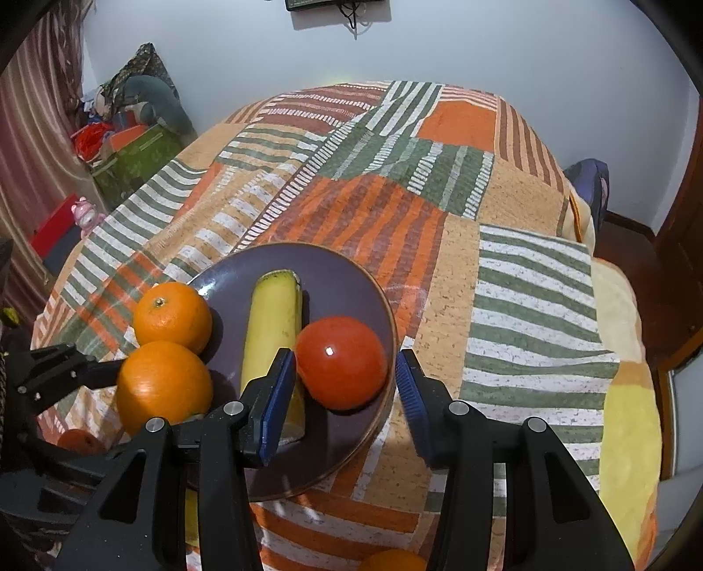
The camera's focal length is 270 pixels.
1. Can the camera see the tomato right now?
Yes.
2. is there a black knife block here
No.
